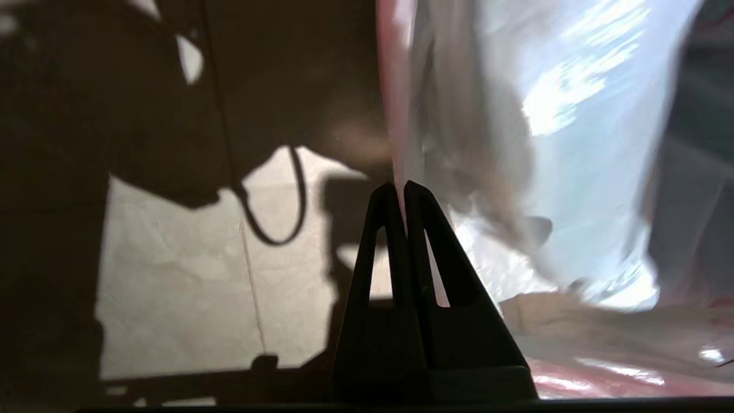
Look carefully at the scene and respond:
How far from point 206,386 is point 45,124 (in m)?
0.35

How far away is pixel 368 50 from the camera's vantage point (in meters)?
0.35

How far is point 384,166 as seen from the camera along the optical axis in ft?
1.31

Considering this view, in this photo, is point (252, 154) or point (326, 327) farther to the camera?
point (326, 327)

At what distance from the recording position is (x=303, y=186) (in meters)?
0.39

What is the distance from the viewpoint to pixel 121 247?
38.3 cm

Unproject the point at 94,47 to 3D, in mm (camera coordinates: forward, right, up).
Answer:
(304, -222, 135)

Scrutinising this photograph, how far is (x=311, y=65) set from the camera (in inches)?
13.48

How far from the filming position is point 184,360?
0.46m

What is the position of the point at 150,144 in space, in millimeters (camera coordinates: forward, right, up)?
(345, -200, 62)

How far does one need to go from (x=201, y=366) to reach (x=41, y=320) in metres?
0.18

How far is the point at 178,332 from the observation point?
1.450 feet

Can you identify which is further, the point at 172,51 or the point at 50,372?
the point at 50,372

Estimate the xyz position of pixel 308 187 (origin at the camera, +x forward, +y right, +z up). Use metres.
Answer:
(0.393, -0.060, 0.025)

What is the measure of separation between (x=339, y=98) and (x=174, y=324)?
0.32 metres

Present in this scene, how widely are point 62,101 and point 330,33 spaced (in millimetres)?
237

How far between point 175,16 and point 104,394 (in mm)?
452

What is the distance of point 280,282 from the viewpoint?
1.438 feet

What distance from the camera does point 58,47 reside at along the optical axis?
11.78 inches

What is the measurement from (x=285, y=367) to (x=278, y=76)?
1.205ft

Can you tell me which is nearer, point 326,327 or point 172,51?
point 172,51
